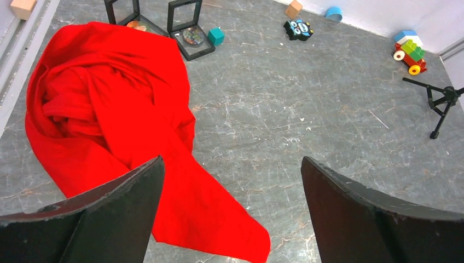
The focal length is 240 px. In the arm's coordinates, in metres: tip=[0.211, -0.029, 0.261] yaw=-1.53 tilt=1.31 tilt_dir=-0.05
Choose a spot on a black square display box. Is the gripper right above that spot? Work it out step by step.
Black square display box: pixel (186, 28)
Where the gripper would land: (185, 205)
Error right in the image ≈ -0.026 m
Error up in the image ≈ 0.351 m
Image right, in the arm's axes = (cos(yaw), sin(yaw)) = (cos(-1.53), sin(-1.53)) = (0.041, -0.999)
Image up, in the arm's axes = (-sin(yaw), cos(yaw)) = (0.999, 0.041)
Move = error right × image right + error up × image up = -0.026 × (0.041, -0.999) + 0.351 × (0.999, 0.041) = (0.350, 0.040) m
Target = tip + move = (0.211, -0.029) + (0.350, 0.040) = (0.561, 0.011) m
Length of the move = √(0.350² + 0.040²) = 0.352 m
Lined up (within 0.02 m)? 0.352 ≥ 0.02, so no
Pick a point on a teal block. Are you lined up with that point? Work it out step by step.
Teal block: pixel (216, 35)
Where the gripper would land: (185, 205)
Error right in the image ≈ 0.037 m
Error up in the image ≈ 0.338 m
Image right, in the arm's axes = (cos(yaw), sin(yaw)) = (cos(-1.53), sin(-1.53)) = (0.041, -0.999)
Image up, in the arm's axes = (-sin(yaw), cos(yaw)) = (0.999, 0.041)
Move = error right × image right + error up × image up = 0.037 × (0.041, -0.999) + 0.338 × (0.999, 0.041) = (0.339, -0.023) m
Target = tip + move = (0.211, -0.029) + (0.339, -0.023) = (0.550, -0.052) m
Length of the move = √(0.339² + (-0.023)²) = 0.340 m
Lined up (within 0.02 m)? 0.340 ≥ 0.02, so no
